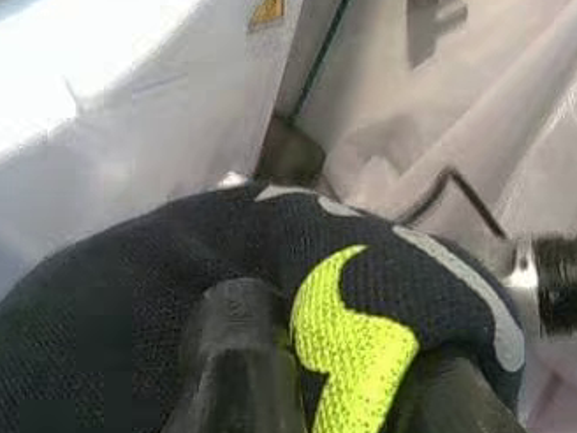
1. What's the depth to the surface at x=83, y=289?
about 4.5 in
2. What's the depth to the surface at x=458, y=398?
about 2.5 in
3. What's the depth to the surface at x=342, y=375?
about 2.7 in
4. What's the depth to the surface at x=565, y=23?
about 19.5 in
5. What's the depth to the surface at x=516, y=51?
about 20.5 in
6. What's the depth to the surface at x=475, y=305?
about 3.1 in
